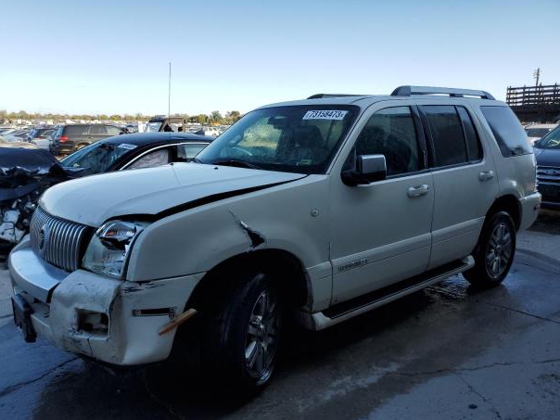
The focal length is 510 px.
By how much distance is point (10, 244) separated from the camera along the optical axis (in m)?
6.48

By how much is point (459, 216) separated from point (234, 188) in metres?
2.41

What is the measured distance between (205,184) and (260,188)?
13.4 inches

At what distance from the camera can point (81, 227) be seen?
2.88 m

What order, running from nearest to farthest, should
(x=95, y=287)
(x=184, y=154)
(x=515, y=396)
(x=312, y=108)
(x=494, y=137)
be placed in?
1. (x=95, y=287)
2. (x=515, y=396)
3. (x=312, y=108)
4. (x=494, y=137)
5. (x=184, y=154)

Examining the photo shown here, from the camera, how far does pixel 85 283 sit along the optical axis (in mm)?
2616

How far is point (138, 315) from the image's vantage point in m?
2.55

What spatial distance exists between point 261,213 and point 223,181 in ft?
1.28

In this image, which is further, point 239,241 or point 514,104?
point 514,104

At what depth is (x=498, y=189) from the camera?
4.97 metres

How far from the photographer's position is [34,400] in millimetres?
3153

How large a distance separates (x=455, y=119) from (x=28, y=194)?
210 inches

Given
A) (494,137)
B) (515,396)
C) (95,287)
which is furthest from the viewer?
(494,137)

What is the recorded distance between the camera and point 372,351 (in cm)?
386

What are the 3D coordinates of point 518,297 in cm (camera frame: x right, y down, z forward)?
(241, 88, 513)

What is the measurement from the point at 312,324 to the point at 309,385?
1.33 ft

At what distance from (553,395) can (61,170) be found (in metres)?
5.95

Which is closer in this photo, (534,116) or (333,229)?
(333,229)

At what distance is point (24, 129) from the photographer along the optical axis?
41.8m

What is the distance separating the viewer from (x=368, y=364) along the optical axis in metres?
3.65

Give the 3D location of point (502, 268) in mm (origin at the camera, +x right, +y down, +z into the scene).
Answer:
(2329, 613, 5332)

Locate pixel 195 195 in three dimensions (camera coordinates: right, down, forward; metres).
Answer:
(-0.48, -0.08, 2.90)

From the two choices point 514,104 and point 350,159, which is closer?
point 350,159
